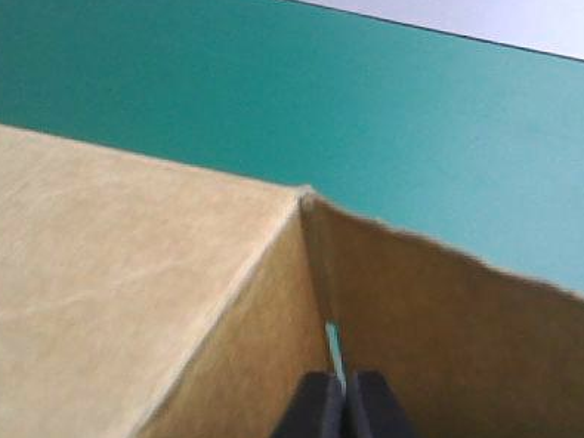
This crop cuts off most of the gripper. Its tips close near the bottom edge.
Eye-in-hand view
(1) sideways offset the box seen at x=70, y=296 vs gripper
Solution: Left: 2in
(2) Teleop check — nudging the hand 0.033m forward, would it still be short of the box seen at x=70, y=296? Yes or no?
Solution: No
